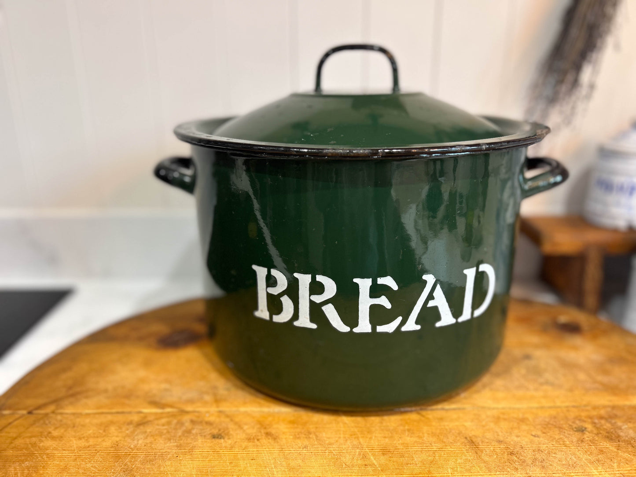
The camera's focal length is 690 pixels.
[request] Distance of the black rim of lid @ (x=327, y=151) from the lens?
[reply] 540 millimetres
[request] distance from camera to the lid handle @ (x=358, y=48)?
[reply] 644 millimetres
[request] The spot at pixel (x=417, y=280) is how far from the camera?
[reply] 593 millimetres
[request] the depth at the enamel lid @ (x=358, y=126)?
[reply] 598 millimetres
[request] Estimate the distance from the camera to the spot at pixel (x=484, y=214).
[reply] 607 millimetres
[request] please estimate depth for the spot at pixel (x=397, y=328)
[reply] 604 millimetres
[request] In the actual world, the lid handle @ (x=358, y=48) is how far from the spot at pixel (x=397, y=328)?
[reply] 262 millimetres
